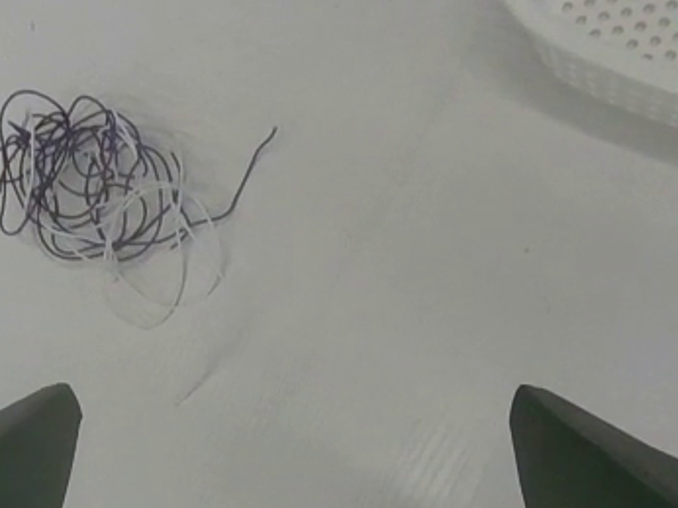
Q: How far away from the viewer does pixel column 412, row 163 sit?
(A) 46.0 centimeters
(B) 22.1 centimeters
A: A
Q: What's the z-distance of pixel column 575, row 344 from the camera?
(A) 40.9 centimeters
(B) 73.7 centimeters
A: A
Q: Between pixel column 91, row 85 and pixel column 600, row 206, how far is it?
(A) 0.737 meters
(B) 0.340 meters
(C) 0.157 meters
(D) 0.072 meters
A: B
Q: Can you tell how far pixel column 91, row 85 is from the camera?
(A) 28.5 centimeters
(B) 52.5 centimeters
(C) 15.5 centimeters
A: B
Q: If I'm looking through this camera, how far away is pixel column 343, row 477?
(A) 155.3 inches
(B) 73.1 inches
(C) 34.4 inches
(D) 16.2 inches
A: D
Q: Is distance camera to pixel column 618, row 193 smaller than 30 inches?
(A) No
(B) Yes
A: B
